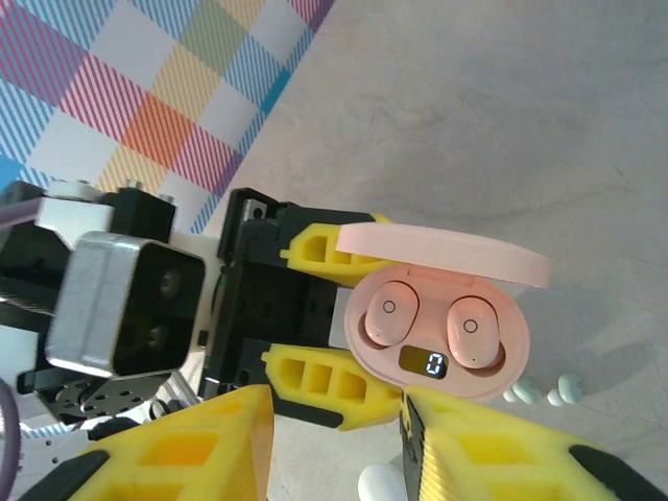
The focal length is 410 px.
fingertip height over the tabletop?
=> 0.293 m
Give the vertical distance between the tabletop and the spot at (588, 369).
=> 0.000 m
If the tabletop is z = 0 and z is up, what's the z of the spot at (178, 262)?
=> 0.302 m
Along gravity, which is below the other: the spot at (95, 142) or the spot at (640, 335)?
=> the spot at (640, 335)
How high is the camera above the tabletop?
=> 0.374 m
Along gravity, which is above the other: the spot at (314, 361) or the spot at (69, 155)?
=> the spot at (314, 361)
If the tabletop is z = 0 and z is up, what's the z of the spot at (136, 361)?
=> 0.307 m
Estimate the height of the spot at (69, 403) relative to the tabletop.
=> 0.259 m
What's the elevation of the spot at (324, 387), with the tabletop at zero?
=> 0.248 m
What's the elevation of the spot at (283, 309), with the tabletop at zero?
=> 0.237 m
